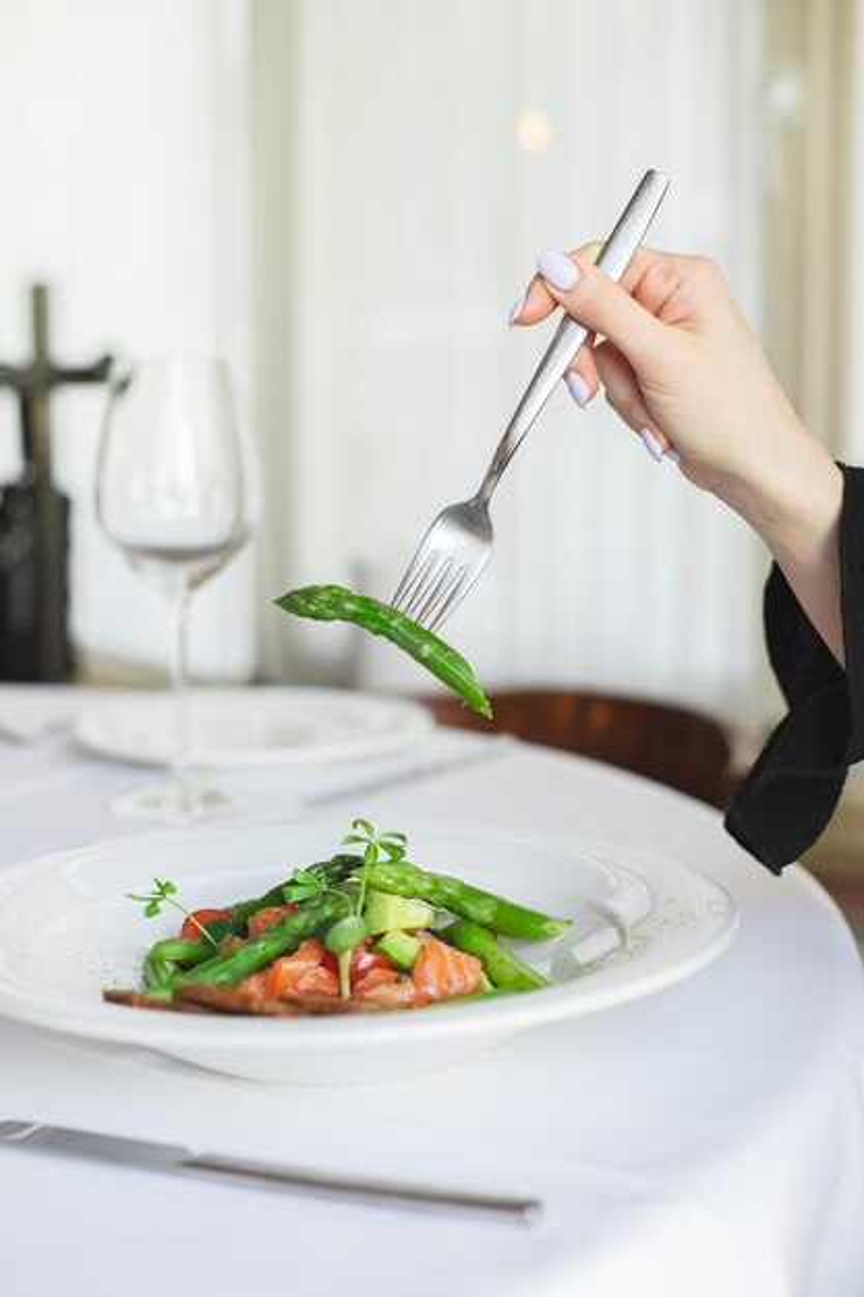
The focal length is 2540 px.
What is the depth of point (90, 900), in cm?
94.9
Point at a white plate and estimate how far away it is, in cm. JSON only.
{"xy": [255, 728], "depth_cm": 146.2}
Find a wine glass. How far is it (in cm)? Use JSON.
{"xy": [175, 523], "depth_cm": 124.1}
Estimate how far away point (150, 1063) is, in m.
0.874
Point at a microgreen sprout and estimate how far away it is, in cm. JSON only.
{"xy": [376, 850], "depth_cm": 89.4}
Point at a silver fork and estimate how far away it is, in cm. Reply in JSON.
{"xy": [471, 516], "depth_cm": 104.0}
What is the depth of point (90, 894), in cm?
95.7
